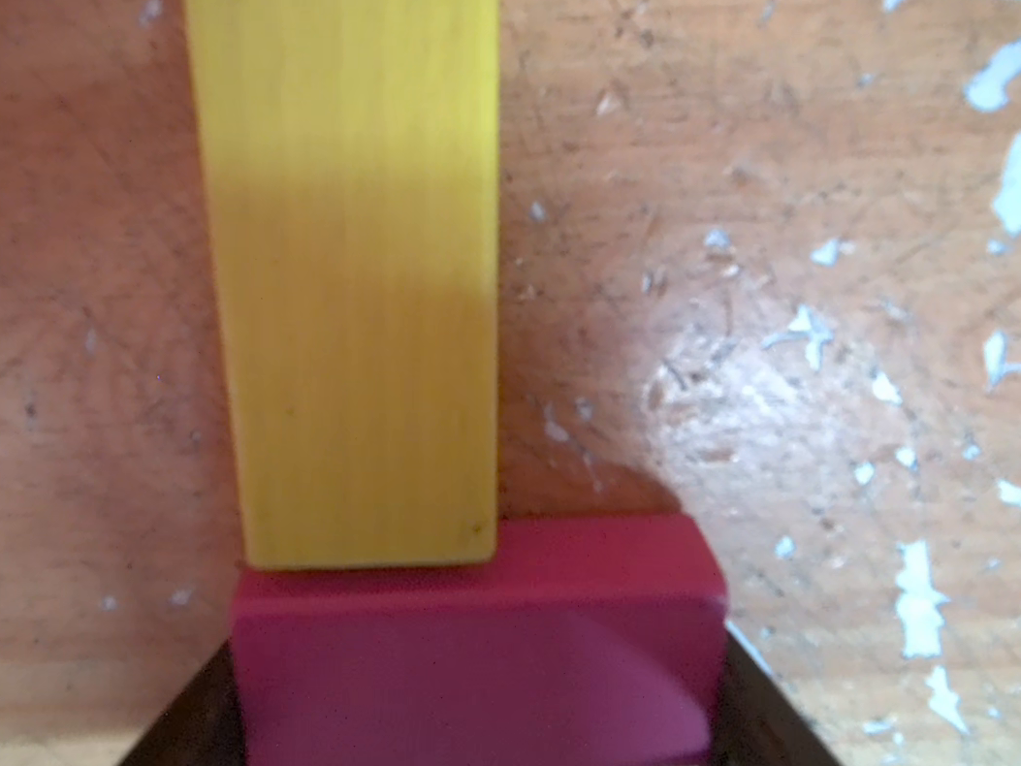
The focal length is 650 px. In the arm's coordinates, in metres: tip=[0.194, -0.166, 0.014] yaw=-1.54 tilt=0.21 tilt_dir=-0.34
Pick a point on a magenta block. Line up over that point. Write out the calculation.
Magenta block: pixel (470, 662)
Spot straight below the gripper: (477, 660)
Offset right in the picture ≈ -0.002 m
Offset up in the picture ≈ 0.013 m
Picture right, in the arm's axes = (cos(yaw), sin(yaw)) = (cos(-1.54), sin(-1.54)) = (0.031, -1.000)
Picture up, in the arm's axes = (-sin(yaw), cos(yaw)) = (1.000, 0.031)
Move = offset right × picture right + offset up × picture up = -0.002 × (0.031, -1.000) + 0.013 × (1.000, 0.031) = (0.013, 0.002) m
New position = tip + move = (0.194, -0.166) + (0.013, 0.002) = (0.207, -0.164) m
Distance to move = √(0.013² + 0.002²) = 0.013 m
Lined up to begin with (within 0.02 m)? 0.013 < 0.02, so yes
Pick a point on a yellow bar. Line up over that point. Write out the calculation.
Yellow bar: pixel (350, 129)
Spot straight below the gripper: (477, 660)
Offset right in the picture ≈ -0.013 m
Offset up in the picture ≈ 0.071 m
Picture right, in the arm's axes = (cos(yaw), sin(yaw)) = (cos(-1.54), sin(-1.54)) = (0.031, -1.000)
Picture up, in the arm's axes = (-sin(yaw), cos(yaw)) = (1.000, 0.031)
Move = offset right × picture right + offset up × picture up = -0.013 × (0.031, -1.000) + 0.071 × (1.000, 0.031) = (0.071, 0.015) m
New position = tip + move = (0.194, -0.166) + (0.071, 0.015) = (0.265, -0.151) m
Distance to move = √(0.071² + 0.015²) = 0.073 m
Lined up to begin with (within 0.02 m)? 0.073 ≥ 0.02, so no
